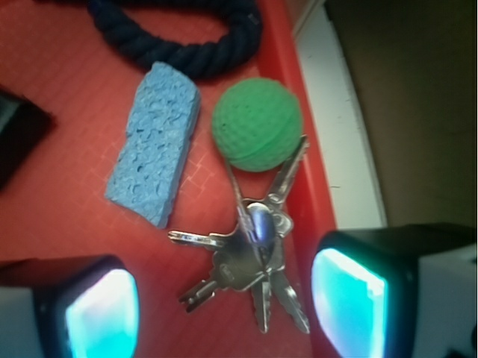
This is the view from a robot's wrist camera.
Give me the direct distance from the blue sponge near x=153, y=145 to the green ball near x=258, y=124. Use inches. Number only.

1.8

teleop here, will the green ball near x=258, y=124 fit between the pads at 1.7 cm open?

Nope

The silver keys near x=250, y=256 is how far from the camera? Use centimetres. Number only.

11.8

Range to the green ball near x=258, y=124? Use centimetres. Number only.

9.4

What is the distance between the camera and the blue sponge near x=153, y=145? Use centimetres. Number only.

10.4

